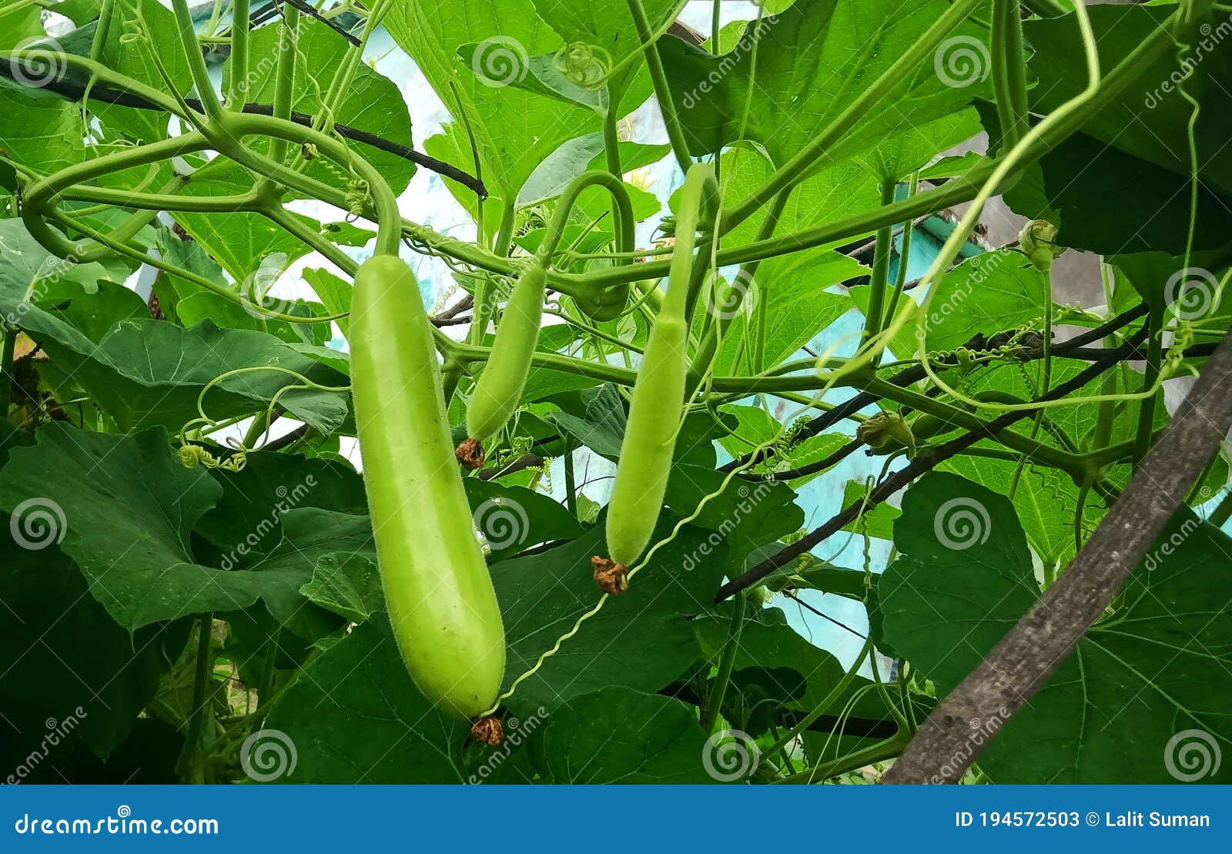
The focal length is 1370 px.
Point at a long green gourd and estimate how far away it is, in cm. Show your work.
Location: (419, 499)
Edges: (371, 259), (463, 714)
Apparent span = √((463 − 371)² + (714 − 259)²) = 464 px
Actual span ≈ 32.0 cm
Distance = focal length × actual span ÷ apparent span = 1370 × 32.0 ÷ 464 = 94.5 cm
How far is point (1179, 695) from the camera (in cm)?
138.3
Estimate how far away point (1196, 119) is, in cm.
130.4
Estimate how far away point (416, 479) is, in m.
0.947
